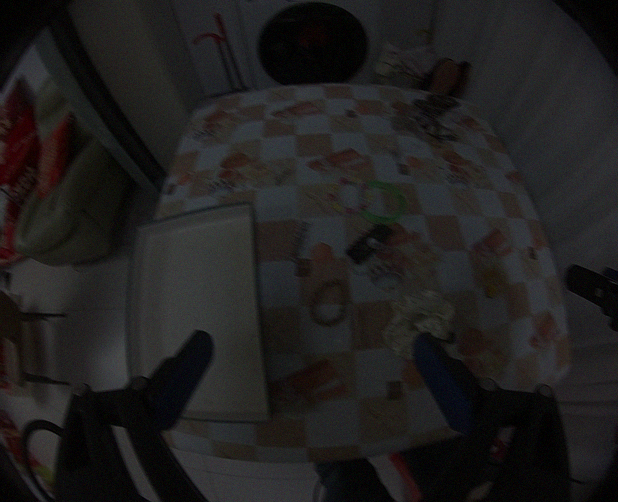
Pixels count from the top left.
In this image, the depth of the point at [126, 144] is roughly six hundred seventy-three millimetres.
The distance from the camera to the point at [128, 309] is two hundred seventy-nine millimetres.
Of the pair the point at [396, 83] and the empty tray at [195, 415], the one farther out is the point at [396, 83].
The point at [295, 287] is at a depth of two hundred eighty-eight millimetres.
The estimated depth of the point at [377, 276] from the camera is two hundred eighty-seven millimetres.
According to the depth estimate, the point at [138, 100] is five hundred twenty-three millimetres from the camera.
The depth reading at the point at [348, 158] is three hundred fifty-one millimetres.
